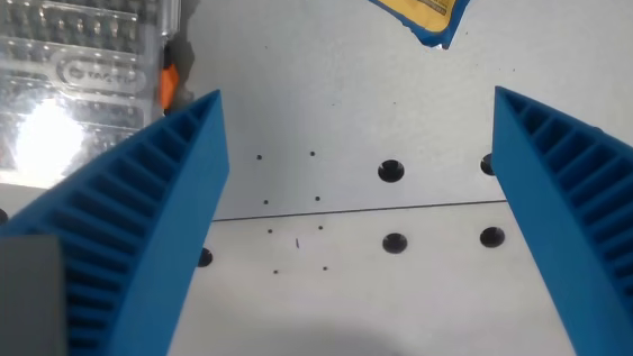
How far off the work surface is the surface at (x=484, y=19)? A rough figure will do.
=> About 0 mm.
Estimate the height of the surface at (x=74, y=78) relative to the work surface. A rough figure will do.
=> About 23 mm.
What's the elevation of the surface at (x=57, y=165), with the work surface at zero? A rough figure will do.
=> About 21 mm.
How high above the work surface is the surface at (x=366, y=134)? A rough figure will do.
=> About 0 mm.
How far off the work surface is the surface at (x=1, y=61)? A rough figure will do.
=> About 24 mm.
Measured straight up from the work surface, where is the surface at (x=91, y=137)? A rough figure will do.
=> About 21 mm.
